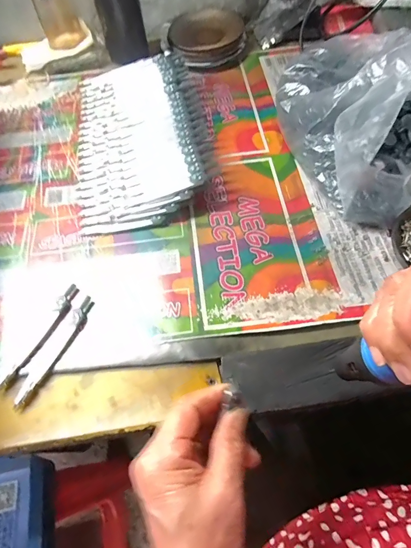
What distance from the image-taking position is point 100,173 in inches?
16.47

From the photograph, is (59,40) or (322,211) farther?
(59,40)

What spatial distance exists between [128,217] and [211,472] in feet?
0.873

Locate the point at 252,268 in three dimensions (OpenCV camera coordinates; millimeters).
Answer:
(48, -6, 351)

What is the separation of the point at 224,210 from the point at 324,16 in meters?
0.459

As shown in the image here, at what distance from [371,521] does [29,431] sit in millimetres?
297

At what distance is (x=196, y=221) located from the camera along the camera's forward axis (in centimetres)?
38.7

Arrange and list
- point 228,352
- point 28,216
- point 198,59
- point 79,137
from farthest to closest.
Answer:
point 198,59 → point 79,137 → point 28,216 → point 228,352

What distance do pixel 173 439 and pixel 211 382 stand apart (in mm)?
90

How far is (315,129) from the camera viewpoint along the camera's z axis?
15.06 inches

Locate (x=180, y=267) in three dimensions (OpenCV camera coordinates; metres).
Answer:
(-0.026, -0.006, 0.356)

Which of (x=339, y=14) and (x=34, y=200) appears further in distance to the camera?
(x=339, y=14)

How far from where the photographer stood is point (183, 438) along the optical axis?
0.703 feet

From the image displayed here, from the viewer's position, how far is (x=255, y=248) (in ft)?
1.196

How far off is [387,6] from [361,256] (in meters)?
0.470

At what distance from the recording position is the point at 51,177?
1.416ft

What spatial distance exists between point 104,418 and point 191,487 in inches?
4.52

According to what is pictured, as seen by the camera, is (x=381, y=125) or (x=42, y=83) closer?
(x=381, y=125)

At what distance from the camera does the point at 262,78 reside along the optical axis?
0.519 m

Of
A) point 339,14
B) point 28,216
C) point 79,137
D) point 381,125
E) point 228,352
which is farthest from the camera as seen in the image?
point 339,14

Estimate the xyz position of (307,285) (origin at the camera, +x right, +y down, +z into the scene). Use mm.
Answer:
(100, 12, 338)

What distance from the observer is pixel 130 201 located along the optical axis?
1.248 ft

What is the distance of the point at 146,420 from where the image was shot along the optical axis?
0.280m
